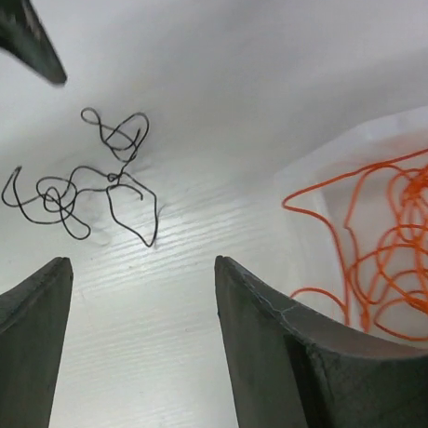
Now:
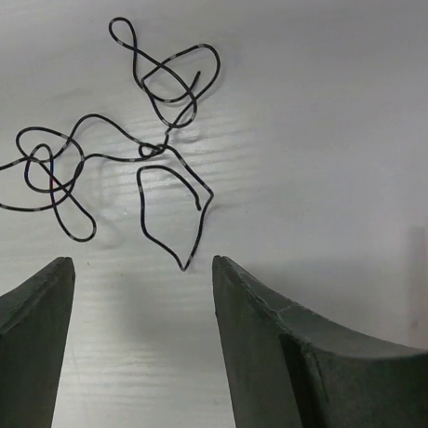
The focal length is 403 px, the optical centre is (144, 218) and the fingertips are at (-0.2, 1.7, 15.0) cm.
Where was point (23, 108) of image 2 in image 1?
[39, 168]
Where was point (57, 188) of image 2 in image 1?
[64, 211]
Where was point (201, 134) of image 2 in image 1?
[144, 164]
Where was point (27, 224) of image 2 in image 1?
[48, 235]
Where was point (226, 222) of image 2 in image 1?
[171, 213]
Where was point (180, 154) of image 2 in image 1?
[132, 176]
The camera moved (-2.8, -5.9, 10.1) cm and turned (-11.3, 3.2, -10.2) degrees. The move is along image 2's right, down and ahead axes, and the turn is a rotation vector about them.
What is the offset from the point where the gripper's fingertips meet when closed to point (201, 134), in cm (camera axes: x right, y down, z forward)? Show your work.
In image 1: (144, 164)
Lens distortion: small
Corrected for the turn = (144, 164) rotated by (11.3, -3.2, 10.2) degrees = (138, 79)
Parallax in x = 138 − 201 = -63 px
Pixels from centre = 138 − 144 = -6 px
Depth = (focal length × move right − pixels from centre × move ahead) / parallax = (403 × (-2.8) − (-6) × 10.1) / (-63) = (-1128.4 − (-60.6)) / (-63) = -1067.8 / (-63) = 16.9 cm
Right of the camera = (x − centre x) × depth / focal length = (201 − 144) × 16.9 / 403 = 2.4 cm
Down from the camera = (y − centre y) × depth / focal length = (134 − 218) × 16.9 / 403 = -3.5 cm
From the fingertips = (right, down, depth) − fingertips = (2.4, -3.5, 16.9) − (-0.2, 1.7, 15.0) = (2.6, -5.2, 1.9) cm
Between the fingers? no
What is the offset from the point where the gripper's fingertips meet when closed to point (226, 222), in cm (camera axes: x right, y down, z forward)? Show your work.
In image 1: (171, 213)
Lens distortion: small
Corrected for the turn = (171, 213) rotated by (11.3, -3.2, 10.2) degrees = (156, 136)
Parallax in y = 136 − 222 = -86 px
Pixels from centre = 136 − 218 = -82 px
Depth = (focal length × move down − pixels from centre × move ahead) / parallax = (403 × (-5.9) − (-82) × 10.1) / (-86) = (-2377.7 − (-828.2)) / (-86) = -1549.5 / (-86) = 18.0 cm
Right of the camera = (x − centre x) × depth / focal length = (226 − 144) × 18.0 / 403 = 3.7 cm
Down from the camera = (y − centre y) × depth / focal length = (222 − 218) × 18.0 / 403 = 0.2 cm
From the fingertips = (right, down, depth) − fingertips = (3.7, 0.2, 18.0) − (-0.2, 1.7, 15.0) = (3.9, -1.5, 3.0) cm
Between the fingers? no
